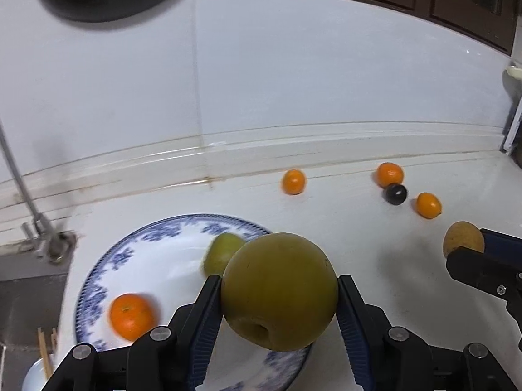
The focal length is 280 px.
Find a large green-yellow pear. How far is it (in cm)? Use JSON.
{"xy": [279, 291], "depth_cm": 9.7}
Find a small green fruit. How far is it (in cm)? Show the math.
Position in the image: (220, 251)
Opposite edges: (204, 275), (234, 234)
Size in pixels = √((234 - 204)² + (275 - 234)²) = 51 px
Actual size ≈ 4.3 cm
Distance = focal length × actual size / size in pixels = 280 × 4.3 / 51 = 23.6 cm
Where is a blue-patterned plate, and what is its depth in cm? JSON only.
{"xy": [145, 246], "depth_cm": 26.7}
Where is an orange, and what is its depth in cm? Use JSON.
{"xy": [132, 315], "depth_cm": 18.2}
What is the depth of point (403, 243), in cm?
29.8
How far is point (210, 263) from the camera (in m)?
0.22
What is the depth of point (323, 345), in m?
0.21
